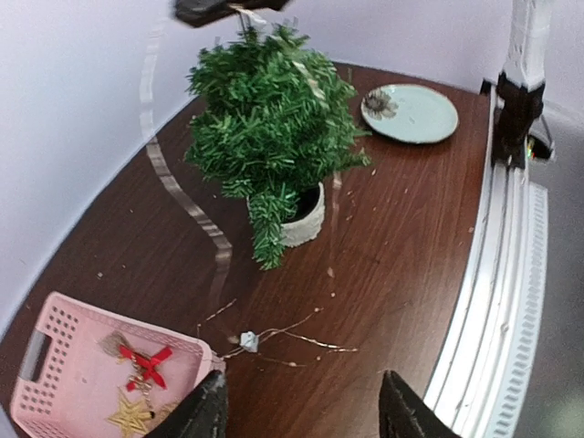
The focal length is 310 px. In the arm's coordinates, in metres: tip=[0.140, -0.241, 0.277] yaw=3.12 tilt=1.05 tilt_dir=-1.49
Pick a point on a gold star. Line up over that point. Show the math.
Gold star: at (130, 419)
Where the gripper would land: (340, 407)
Offset right in the image ≈ -0.274 m
Offset up in the image ≈ -0.042 m
Image right, in the arm's axes = (cos(yaw), sin(yaw)) = (cos(3.12), sin(3.12)) = (-1.000, 0.022)
Image up, in the arm's axes = (-sin(yaw), cos(yaw)) = (-0.022, -1.000)
Move = offset right × image right + offset up × image up = -0.274 × (-1.000, 0.022) + (-0.042) × (-0.022, -1.000) = (0.275, 0.036) m
Target = tip + move = (0.140, -0.241) + (0.275, 0.036) = (0.415, -0.205) m
Length of the move = √(0.275² + 0.036²) = 0.277 m
Lined up already (within 0.02 m)? 0.277 ≥ 0.02, so no
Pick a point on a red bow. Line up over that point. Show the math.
Red bow: at (147, 364)
Where the gripper would land: (340, 407)
Offset right in the image ≈ -0.253 m
Offset up in the image ≈ 0.040 m
Image right, in the arm's axes = (cos(yaw), sin(yaw)) = (cos(3.12), sin(3.12)) = (-1.000, 0.022)
Image up, in the arm's axes = (-sin(yaw), cos(yaw)) = (-0.022, -1.000)
Move = offset right × image right + offset up × image up = -0.253 × (-1.000, 0.022) + 0.040 × (-0.022, -1.000) = (0.252, -0.046) m
Target = tip + move = (0.140, -0.241) + (0.252, -0.046) = (0.392, -0.287) m
Length of the move = √(0.252² + (-0.046)²) = 0.256 m
Lined up already (within 0.02 m)? 0.256 ≥ 0.02, so no
